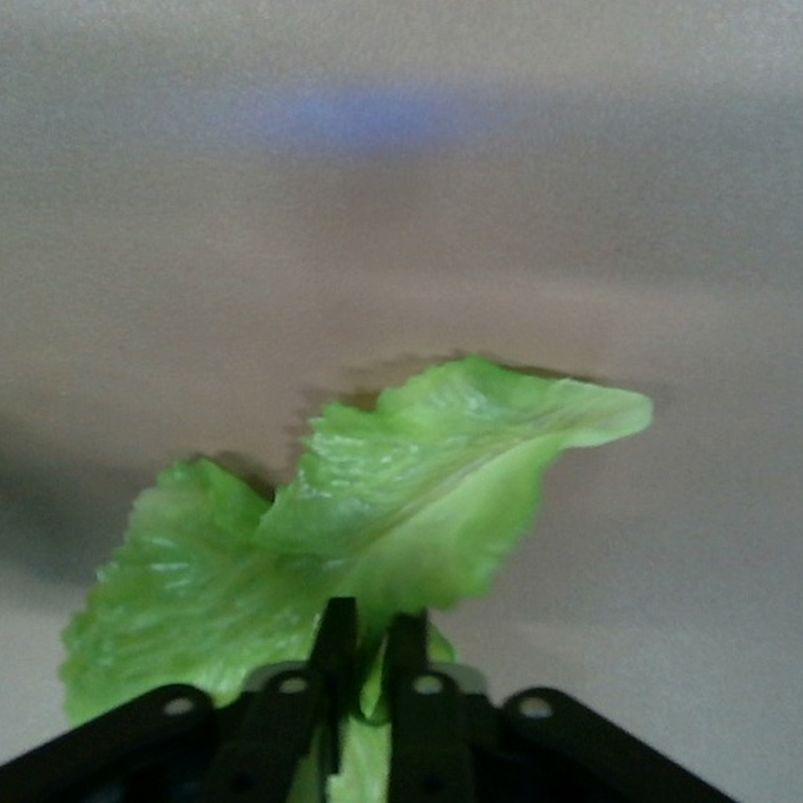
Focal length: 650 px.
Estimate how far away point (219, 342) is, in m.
0.140
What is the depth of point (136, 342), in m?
0.141
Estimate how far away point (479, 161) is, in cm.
12.1
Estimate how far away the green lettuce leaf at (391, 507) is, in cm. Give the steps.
Actual span ≈ 15.2 cm
Edge pixels: (63, 637), (650, 406)
Span in the image = √((650 − 63)² + (637 − 406)²) = 631 px
Depth = focal length × actual span / span in the image = 650 × 15.2 / 631 = 15.7 cm
